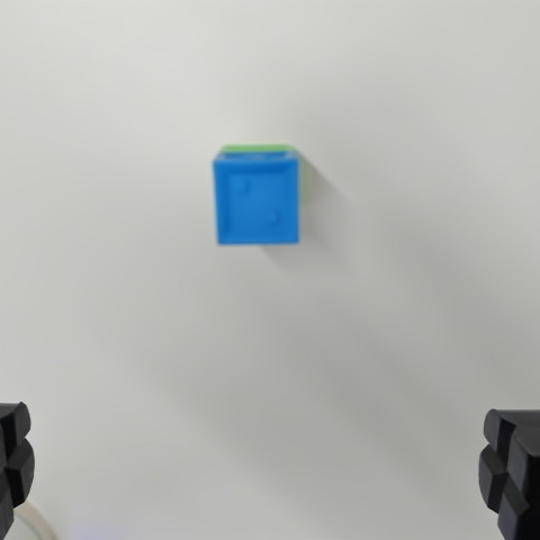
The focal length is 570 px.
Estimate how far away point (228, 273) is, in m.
0.48
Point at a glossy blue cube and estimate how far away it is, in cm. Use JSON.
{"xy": [255, 177], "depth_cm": 35.6}
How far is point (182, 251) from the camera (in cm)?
47.6
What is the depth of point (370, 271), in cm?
48.2
